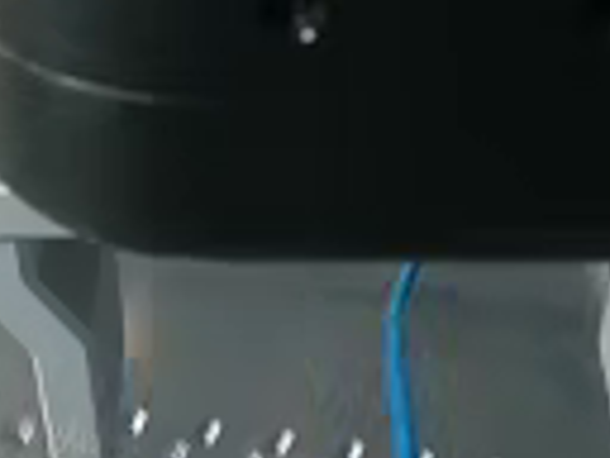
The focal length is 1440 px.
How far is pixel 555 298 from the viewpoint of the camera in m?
0.462

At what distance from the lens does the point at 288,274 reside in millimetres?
435

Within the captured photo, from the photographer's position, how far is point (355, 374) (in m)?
0.412

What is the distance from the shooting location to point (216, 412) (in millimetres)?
386

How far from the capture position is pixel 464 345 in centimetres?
43.4

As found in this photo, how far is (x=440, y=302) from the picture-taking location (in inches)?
17.50

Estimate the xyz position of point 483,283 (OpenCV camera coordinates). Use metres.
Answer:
(0.056, 0.017, 0.458)

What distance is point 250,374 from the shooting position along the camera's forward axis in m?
0.401

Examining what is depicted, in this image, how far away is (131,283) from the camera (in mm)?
414

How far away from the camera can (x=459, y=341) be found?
1.425 feet
